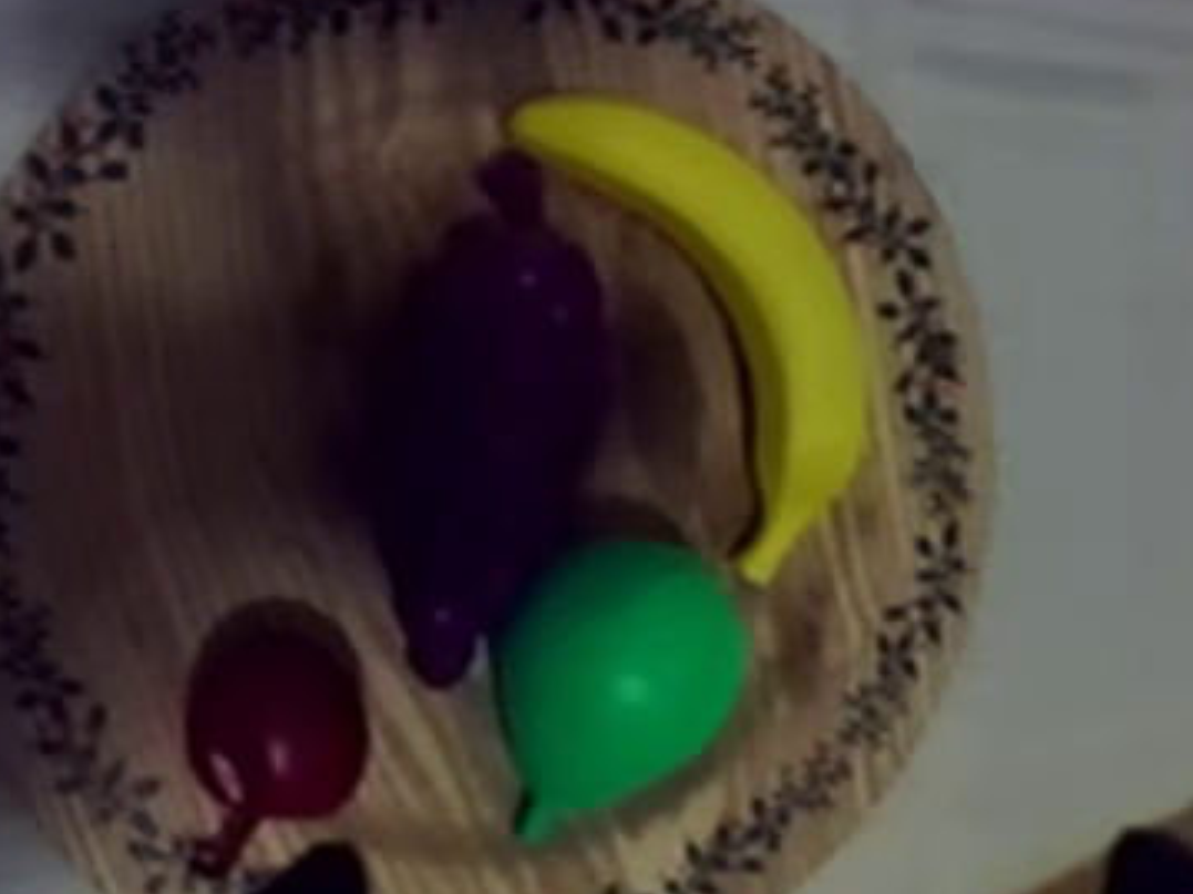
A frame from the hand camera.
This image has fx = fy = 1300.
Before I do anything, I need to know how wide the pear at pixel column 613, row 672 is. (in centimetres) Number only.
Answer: 6.3
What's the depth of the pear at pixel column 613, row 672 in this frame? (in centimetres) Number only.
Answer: 30.1
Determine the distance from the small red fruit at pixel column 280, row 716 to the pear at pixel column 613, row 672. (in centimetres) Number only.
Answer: 7.9
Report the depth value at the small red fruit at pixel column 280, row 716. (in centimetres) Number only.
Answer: 27.9
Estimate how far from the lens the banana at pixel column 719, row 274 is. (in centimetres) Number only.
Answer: 33.7
